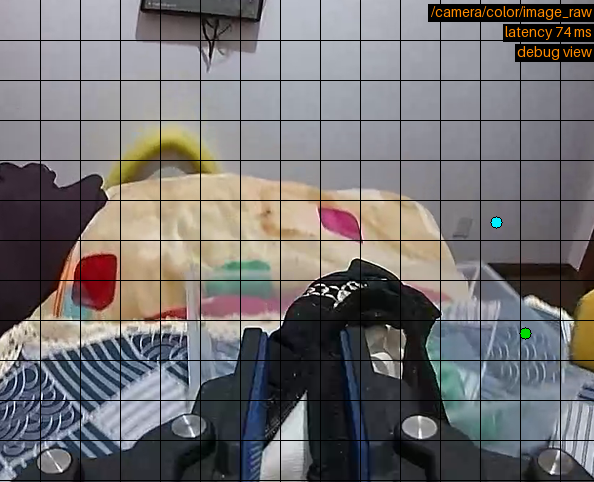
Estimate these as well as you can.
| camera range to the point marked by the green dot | 0.31 m |
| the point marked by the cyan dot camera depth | 1.99 m |
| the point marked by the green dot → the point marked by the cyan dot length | 1.85 m |
